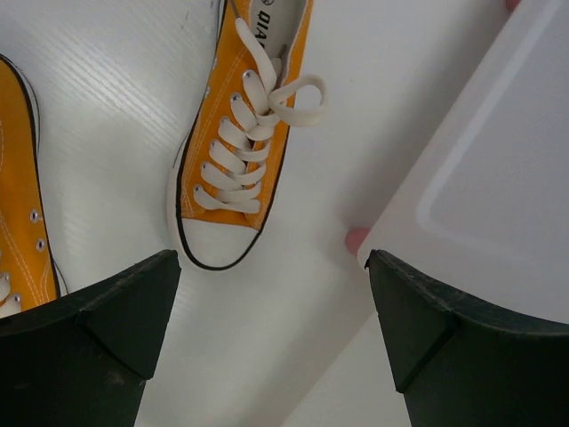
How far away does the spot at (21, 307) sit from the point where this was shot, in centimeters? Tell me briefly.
Approximately 21.2 cm.
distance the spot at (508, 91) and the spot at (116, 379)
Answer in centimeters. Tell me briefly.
29.3 cm or so.
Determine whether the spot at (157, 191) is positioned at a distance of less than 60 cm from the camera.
Yes
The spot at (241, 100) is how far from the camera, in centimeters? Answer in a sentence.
I'd say 22.0 cm.
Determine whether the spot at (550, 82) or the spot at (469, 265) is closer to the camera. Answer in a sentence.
Pretty sure it's the spot at (469, 265).
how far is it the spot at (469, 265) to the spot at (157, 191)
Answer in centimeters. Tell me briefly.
About 22.6 cm, straight-line.
